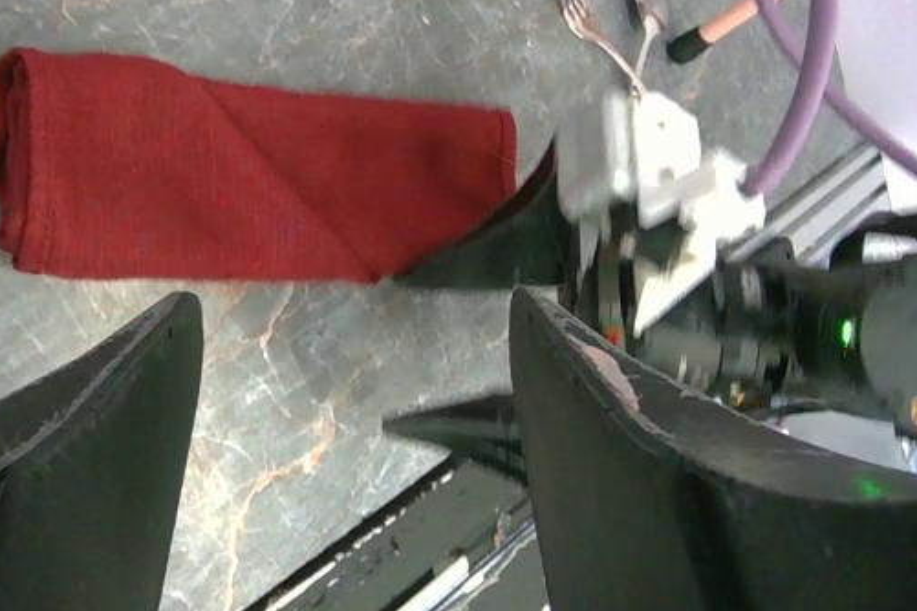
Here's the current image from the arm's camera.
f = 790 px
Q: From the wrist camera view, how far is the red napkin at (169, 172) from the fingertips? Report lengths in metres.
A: The red napkin at (169, 172) is 0.195 metres away.
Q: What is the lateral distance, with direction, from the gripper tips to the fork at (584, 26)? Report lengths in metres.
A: 0.144 metres to the right.
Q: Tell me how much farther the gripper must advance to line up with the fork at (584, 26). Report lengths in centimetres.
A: Roughly 32.1 centimetres ahead of the tips.
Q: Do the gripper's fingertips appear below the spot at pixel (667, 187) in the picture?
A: Yes.
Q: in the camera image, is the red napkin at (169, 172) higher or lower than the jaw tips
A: In the camera image, the red napkin at (169, 172) appears higher than the jaw tips.
